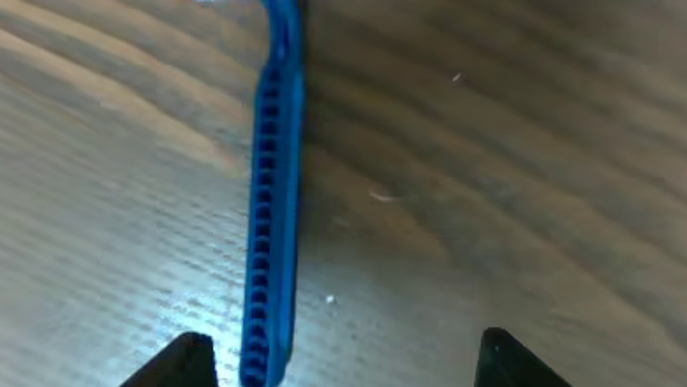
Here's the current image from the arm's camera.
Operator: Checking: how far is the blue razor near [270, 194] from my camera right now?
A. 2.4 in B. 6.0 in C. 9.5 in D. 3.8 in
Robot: B
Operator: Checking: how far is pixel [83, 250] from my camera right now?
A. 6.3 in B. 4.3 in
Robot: A
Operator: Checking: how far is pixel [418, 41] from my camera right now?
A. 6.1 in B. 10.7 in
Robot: A
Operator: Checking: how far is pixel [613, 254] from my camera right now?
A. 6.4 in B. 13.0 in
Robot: A
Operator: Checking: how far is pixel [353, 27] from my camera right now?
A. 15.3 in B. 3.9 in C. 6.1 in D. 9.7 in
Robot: C
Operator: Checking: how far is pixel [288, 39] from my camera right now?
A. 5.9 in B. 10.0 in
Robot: A
